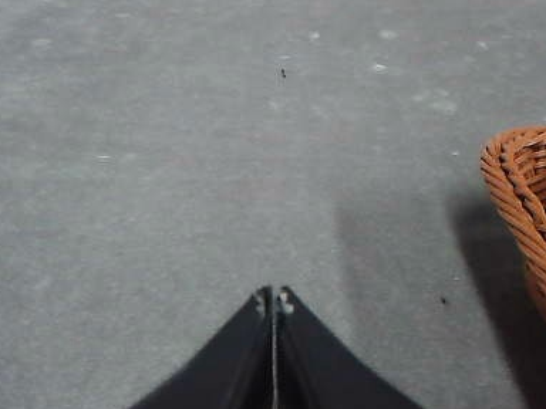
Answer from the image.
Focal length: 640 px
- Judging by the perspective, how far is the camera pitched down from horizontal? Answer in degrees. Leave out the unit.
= 36
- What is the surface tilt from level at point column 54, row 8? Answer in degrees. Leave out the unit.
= 0
